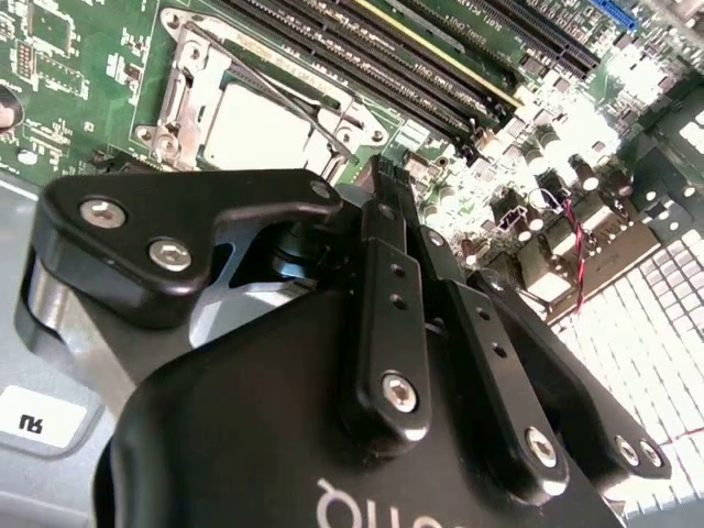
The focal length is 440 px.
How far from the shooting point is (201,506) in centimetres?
4.9

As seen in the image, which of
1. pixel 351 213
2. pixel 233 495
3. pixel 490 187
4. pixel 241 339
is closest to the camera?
pixel 233 495

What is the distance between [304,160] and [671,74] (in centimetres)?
15.3

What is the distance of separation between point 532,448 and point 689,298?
0.130 meters

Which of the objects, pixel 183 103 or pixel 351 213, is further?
pixel 183 103

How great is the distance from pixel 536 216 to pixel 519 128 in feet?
0.171

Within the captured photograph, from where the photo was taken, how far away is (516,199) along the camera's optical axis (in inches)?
8.08

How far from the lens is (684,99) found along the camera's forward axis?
0.565 ft

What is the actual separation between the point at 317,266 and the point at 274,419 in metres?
0.059

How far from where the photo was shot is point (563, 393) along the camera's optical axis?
0.102 metres

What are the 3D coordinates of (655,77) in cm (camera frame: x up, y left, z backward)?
(7.3, -12.1, -17.0)

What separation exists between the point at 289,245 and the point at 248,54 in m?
0.105

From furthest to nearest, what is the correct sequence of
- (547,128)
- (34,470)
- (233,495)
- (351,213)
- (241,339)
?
(547,128) > (34,470) > (351,213) > (241,339) > (233,495)

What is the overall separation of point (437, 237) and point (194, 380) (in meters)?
0.093

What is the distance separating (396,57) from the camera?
0.573 ft

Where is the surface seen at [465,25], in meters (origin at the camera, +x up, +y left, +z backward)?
(0.090, -0.044, -0.165)

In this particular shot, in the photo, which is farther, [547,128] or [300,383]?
[547,128]

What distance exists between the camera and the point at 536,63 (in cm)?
17.0

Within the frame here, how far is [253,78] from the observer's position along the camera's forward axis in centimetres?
18.2

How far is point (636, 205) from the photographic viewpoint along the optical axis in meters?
0.195

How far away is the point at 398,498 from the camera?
0.061 meters

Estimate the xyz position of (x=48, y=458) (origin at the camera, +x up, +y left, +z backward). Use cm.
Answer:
(-7.5, 11.5, -16.5)

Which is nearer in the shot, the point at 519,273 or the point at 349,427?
the point at 349,427
